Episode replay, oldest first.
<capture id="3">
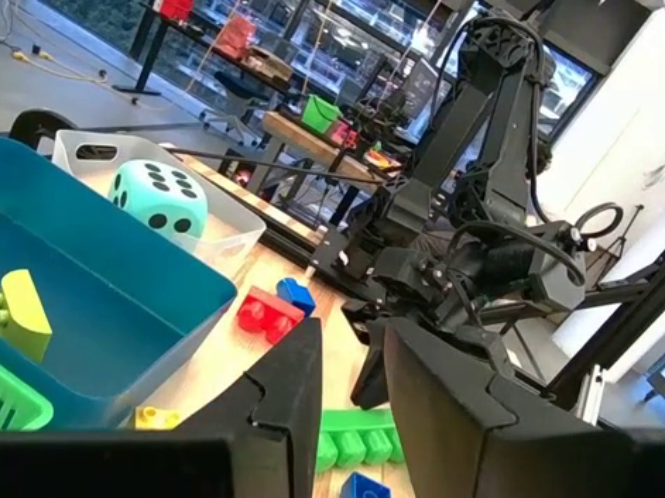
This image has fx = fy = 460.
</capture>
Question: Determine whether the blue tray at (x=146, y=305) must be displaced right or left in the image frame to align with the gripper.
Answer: Right.

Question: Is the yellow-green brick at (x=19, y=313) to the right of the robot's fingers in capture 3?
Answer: No.

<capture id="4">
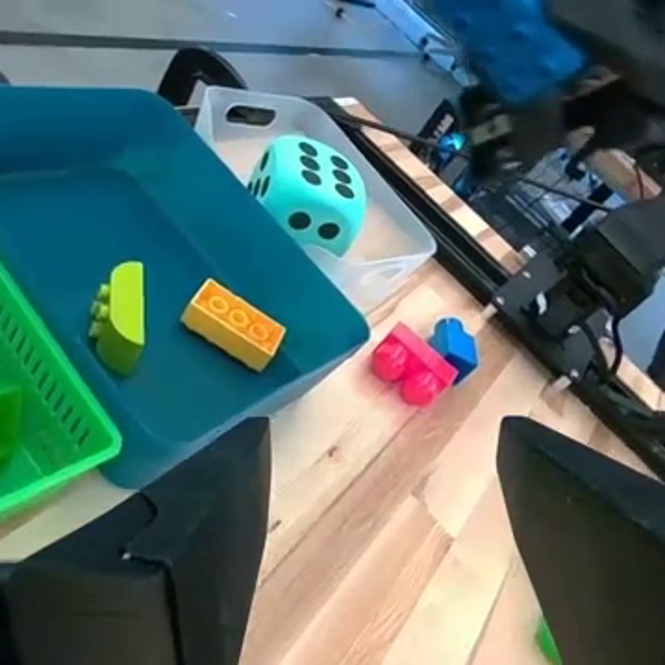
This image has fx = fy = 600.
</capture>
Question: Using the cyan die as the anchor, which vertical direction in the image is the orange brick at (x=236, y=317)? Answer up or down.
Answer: Down.

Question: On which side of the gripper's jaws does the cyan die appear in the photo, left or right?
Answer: Left.

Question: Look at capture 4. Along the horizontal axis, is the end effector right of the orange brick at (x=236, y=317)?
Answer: Yes.

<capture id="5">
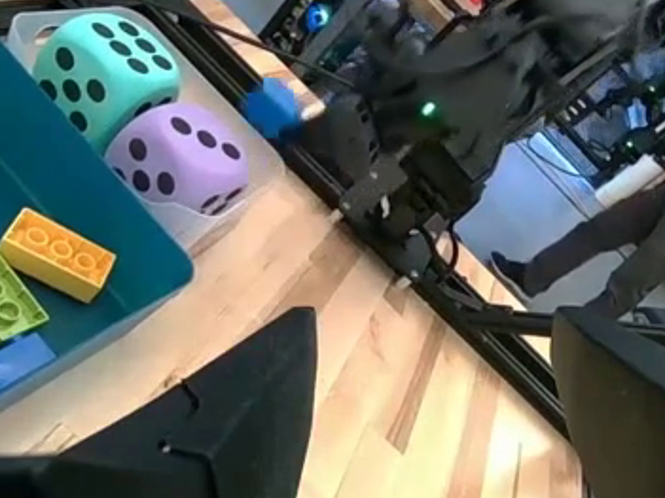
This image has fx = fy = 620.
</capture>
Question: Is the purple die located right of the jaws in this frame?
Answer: No.

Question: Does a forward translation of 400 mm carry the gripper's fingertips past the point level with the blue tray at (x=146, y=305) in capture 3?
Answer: Yes.

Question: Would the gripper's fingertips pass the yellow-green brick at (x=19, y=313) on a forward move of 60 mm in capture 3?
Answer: No.

